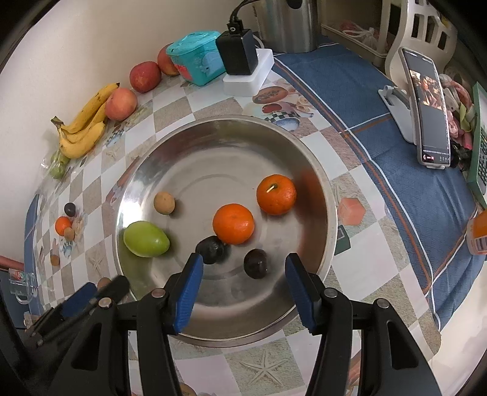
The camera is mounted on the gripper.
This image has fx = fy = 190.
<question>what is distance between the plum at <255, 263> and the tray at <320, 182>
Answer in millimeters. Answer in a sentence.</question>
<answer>Taking depth into account, the plum at <255, 263> and the tray at <320, 182> are 88mm apart.</answer>
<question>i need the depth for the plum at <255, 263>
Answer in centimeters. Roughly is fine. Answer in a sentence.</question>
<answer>The plum at <255, 263> appears at a camera distance of 15cm.</answer>
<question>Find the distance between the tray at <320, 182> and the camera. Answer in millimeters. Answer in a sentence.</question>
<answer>From the lens, the tray at <320, 182> is about 149mm away.</answer>
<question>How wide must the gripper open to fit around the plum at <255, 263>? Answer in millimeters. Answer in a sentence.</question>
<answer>Side to side, the width of the plum at <255, 263> is about 21mm.</answer>
